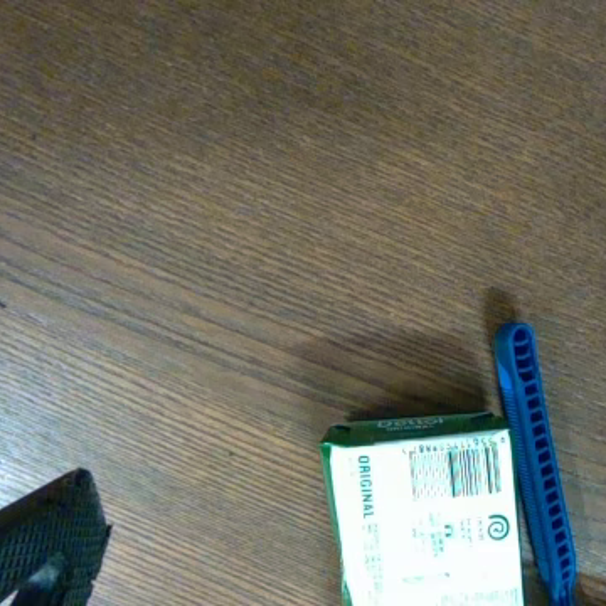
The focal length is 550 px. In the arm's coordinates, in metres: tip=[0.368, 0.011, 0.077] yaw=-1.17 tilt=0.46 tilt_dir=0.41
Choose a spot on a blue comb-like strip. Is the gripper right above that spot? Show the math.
Blue comb-like strip: pixel (514, 339)
Spot straight below the gripper: (369, 410)
Gap right in the image ≈ 0.046 m
Gap up in the image ≈ 0.023 m
Image right, in the arm's axes = (cos(yaw), sin(yaw)) = (cos(-1.17), sin(-1.17)) = (0.390, -0.921)
Image up, in the arm's axes = (-sin(yaw), cos(yaw)) = (0.921, 0.390)
Move = gap right * image right + gap up * image up = 0.046 * (0.390, -0.921) + 0.023 * (0.921, 0.390) = (0.039, -0.033) m
Target = tip + move = (0.368, 0.011) + (0.039, -0.033) = (0.407, -0.022) m
Length of the move = sqrt(0.039^2 + (-0.033)^2) = 0.051 m
Lined up (within 0.02 m)? 0.051 >= 0.02, so no
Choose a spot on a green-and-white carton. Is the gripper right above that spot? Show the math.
Green-and-white carton: pixel (421, 489)
Spot straight below the gripper: (369, 410)
Gap right in the image ≈ 0.015 m
Gap up in the image ≈ -0.018 m
Image right, in the arm's axes = (cos(yaw), sin(yaw)) = (cos(-1.17), sin(-1.17)) = (0.390, -0.921)
Image up, in the arm's axes = (-sin(yaw), cos(yaw)) = (0.921, 0.390)
Move = gap right * image right + gap up * image up = 0.015 * (0.390, -0.921) + (-0.018) * (0.921, 0.390) = (-0.011, -0.021) m
Target = tip + move = (0.368, 0.011) + (-0.011, -0.021) = (0.357, -0.010) m
Length of the move = sqrt((-0.011)^2 + (-0.021)^2) = 0.024 m
Lined up (within 0.02 m)? 0.024 >= 0.02, so no
